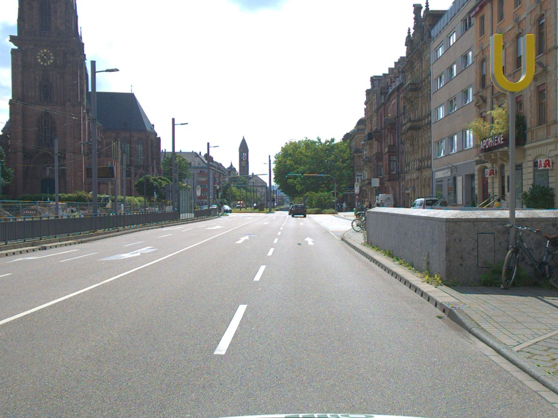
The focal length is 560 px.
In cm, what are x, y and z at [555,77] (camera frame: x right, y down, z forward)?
(1460, -661, 2922)

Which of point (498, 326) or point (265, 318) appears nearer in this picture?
point (498, 326)

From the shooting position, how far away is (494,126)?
34.1 meters

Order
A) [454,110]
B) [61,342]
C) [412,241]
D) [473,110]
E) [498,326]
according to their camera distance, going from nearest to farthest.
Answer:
[61,342] < [498,326] < [412,241] < [473,110] < [454,110]

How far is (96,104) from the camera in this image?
101 feet

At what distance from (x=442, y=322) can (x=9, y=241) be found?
1806 centimetres

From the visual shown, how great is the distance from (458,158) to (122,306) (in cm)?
4241

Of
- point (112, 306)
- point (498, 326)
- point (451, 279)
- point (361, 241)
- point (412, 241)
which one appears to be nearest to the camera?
point (498, 326)

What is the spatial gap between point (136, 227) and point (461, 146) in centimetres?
2671

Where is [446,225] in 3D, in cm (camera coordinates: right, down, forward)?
(315, 30, 1046)

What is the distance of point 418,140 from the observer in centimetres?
6075

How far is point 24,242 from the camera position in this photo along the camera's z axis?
74.7ft

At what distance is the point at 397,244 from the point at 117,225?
72.3 ft

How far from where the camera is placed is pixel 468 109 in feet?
144

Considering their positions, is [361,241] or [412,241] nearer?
[412,241]

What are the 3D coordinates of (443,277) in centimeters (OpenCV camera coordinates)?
(313, 126, 1065)

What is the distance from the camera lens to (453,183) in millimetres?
48758

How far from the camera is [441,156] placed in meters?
52.3

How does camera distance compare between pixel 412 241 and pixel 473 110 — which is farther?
pixel 473 110

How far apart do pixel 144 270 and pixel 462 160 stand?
37643mm

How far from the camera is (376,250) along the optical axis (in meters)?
18.3

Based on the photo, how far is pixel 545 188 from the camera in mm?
29453

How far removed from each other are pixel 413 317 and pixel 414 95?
56035 millimetres
